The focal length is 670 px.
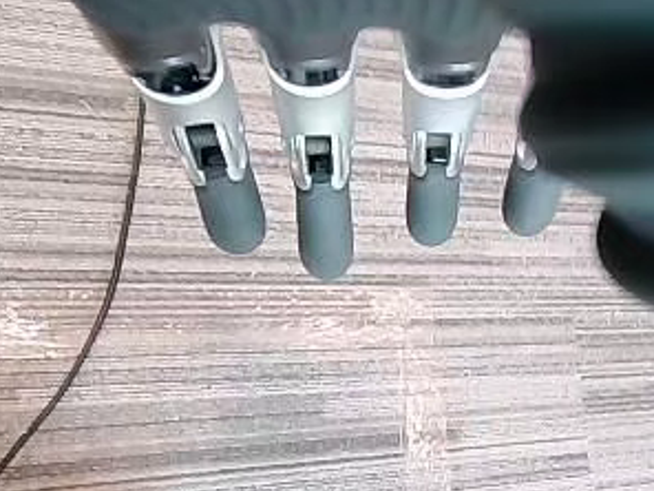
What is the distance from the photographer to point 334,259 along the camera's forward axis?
18.4 centimetres

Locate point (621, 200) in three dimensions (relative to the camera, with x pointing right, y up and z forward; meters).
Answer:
(0.024, 0.004, 0.054)

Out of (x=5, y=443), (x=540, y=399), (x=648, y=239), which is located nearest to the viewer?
(x=648, y=239)

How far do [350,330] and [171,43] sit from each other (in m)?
0.501

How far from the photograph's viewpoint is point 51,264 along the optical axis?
0.534 m

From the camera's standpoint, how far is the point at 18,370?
50.7 centimetres

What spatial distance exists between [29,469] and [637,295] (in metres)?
0.520

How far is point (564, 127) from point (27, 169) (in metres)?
0.551

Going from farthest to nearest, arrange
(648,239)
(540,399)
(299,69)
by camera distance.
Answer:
(540,399)
(299,69)
(648,239)

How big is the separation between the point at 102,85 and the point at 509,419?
1.530ft

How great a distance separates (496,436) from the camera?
2.011 ft

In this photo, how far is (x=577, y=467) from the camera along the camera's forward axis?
63.3 centimetres

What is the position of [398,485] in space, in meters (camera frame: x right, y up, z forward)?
(0.064, -0.215, 0.570)

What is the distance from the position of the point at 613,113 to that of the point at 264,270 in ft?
1.765

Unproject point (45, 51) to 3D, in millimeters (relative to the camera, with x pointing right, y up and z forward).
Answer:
(-221, 149, 576)

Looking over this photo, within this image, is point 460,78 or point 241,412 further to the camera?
point 241,412

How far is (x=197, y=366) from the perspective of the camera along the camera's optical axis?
54.4 centimetres

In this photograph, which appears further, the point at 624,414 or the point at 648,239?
the point at 624,414

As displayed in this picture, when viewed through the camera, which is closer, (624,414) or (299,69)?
(299,69)

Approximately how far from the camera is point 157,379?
0.533 m

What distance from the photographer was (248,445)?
539 mm

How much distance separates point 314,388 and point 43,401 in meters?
0.212

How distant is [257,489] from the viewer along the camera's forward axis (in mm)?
532
